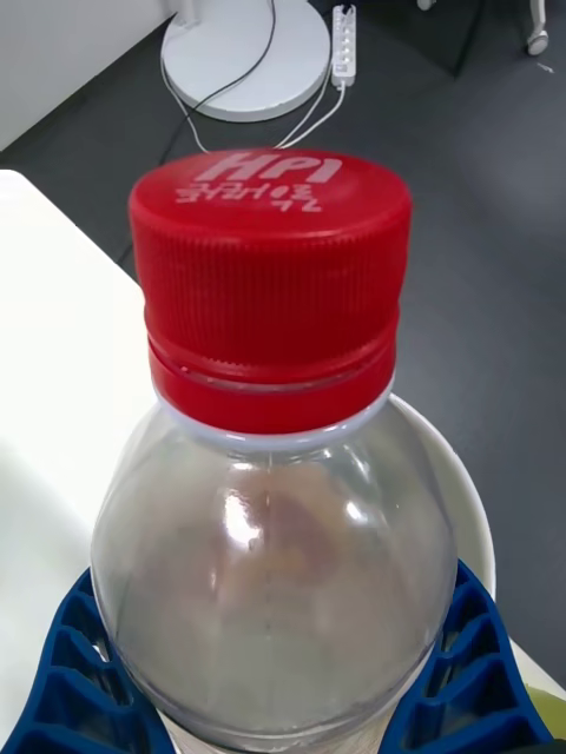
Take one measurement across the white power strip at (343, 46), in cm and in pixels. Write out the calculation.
Physical size ~ 7.7 cm
Opposite edges: (333, 46), (355, 46)
Apparent size = 355 - 333 = 22 px
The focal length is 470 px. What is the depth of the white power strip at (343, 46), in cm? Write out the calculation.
Distance = focal length * physical size / apparent size = 470 * 7.7 / 22 = 164.5 cm
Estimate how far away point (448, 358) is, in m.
1.251
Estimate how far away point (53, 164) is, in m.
1.534
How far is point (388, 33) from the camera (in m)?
1.643
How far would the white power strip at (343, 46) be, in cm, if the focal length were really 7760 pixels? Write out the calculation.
Distance = focal length * physical size / apparent size = 7760 * 7.7 / 22 = 2716.0 cm
